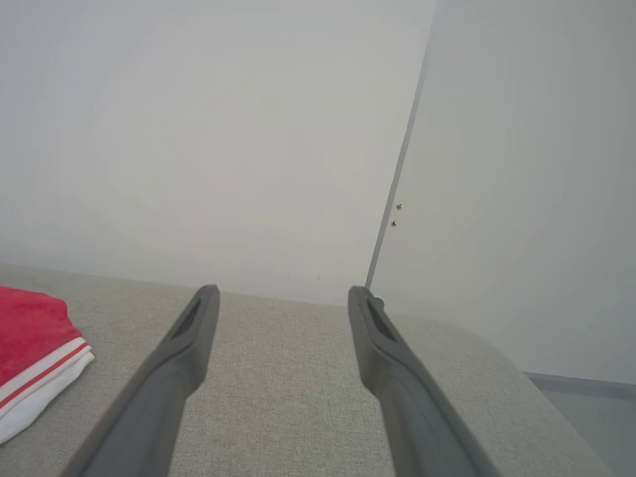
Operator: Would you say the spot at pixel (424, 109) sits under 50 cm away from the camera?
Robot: No.
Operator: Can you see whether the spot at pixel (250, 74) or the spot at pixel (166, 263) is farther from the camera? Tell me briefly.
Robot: The spot at pixel (166, 263), I'd say.
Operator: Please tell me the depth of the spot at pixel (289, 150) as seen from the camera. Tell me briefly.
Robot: Its depth is about 58.4 cm.
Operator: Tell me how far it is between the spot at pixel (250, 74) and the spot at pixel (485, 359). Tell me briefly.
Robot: ~54.2 cm
